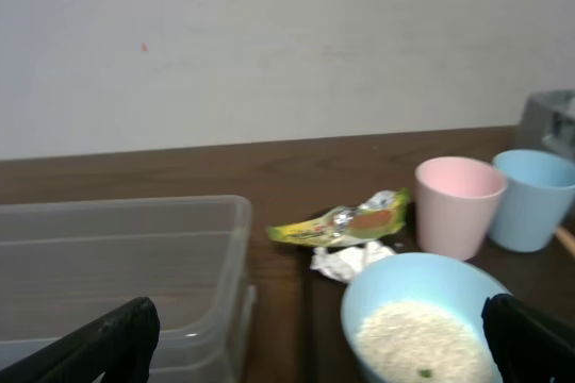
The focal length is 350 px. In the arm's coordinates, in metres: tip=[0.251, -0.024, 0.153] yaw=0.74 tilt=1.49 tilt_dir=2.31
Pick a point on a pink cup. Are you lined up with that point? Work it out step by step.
Pink cup: at (460, 182)
Going straight down, the gripper lands: below the picture
Gap right in the picture ≈ 0.136 m
Gap up in the picture ≈ 0.231 m
Picture right, in the arm's axes = (cos(yaw), sin(yaw)) = (cos(0.74), sin(0.74)) = (0.738, 0.674)
Picture up, in the arm's axes = (-sin(yaw), cos(yaw)) = (-0.674, 0.738)
Move = gap right × picture right + gap up × picture up = 0.136 × (0.738, 0.674) + 0.231 × (-0.674, 0.738) = (-0.055, 0.262) m
Target = tip + move = (0.251, -0.024) + (-0.055, 0.262) = (0.196, 0.238) m
Length of the move = √((-0.055)² + 0.262²) = 0.268 m
Lined up (within 0.02 m)? 0.268 ≥ 0.02, so no
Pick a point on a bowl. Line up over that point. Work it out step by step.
Bowl: at (422, 277)
Going straight down, the gripper lands: below the picture
Gap right in the picture ≈ 0.079 m
Gap up in the picture ≈ 0.136 m
Picture right, in the arm's axes = (cos(yaw), sin(yaw)) = (cos(0.74), sin(0.74)) = (0.738, 0.674)
Picture up, in the arm's axes = (-sin(yaw), cos(yaw)) = (-0.674, 0.738)
Move = gap right × picture right + gap up × picture up = 0.079 × (0.738, 0.674) + 0.136 × (-0.674, 0.738) = (-0.033, 0.154) m
Target = tip + move = (0.251, -0.024) + (-0.033, 0.154) = (0.218, 0.130) m
Length of the move = √((-0.033)² + 0.154²) = 0.157 m
Already lined up (within 0.02 m)? 0.157 ≥ 0.02, so no
